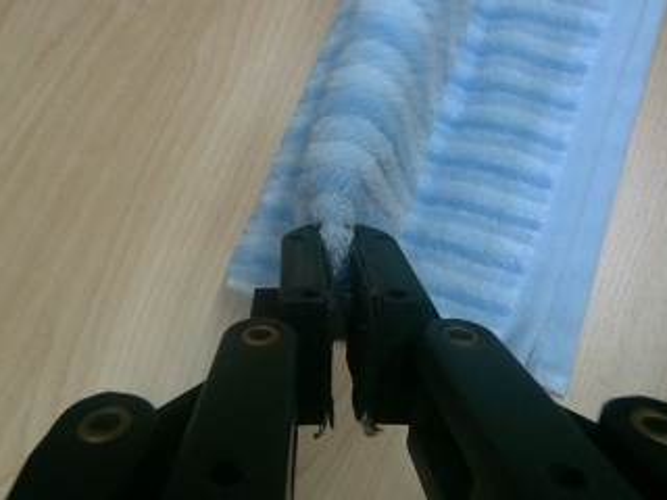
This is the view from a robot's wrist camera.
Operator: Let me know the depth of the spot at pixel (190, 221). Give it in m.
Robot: about 0.217 metres
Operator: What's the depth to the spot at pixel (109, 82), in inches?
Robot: about 9.5 inches
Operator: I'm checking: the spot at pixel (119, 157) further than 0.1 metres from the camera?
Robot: yes
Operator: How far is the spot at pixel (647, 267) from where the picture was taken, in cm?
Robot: about 19.0 centimetres
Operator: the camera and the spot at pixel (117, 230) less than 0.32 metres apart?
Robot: yes
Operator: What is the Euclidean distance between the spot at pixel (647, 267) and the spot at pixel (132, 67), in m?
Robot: about 0.264 metres
